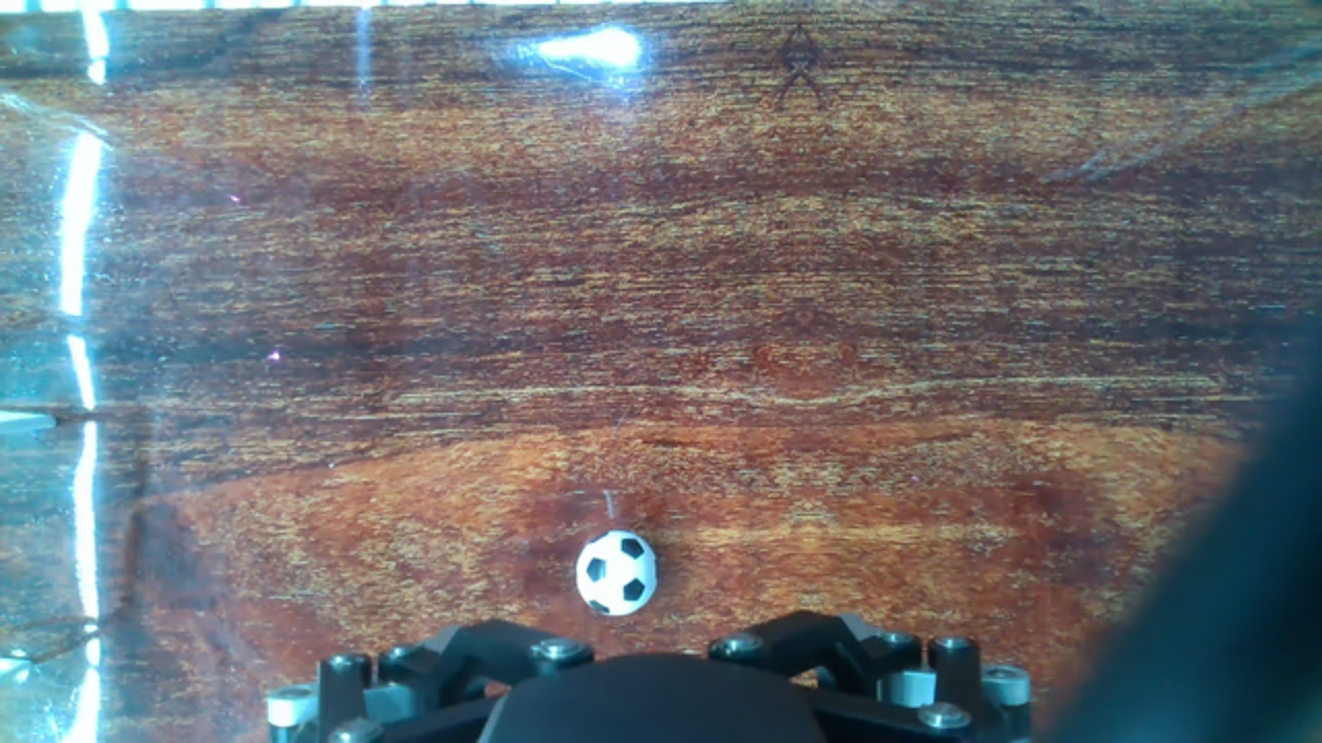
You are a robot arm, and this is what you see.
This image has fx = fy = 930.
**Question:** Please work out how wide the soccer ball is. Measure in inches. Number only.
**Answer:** 1.3

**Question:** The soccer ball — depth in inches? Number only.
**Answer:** 15.4

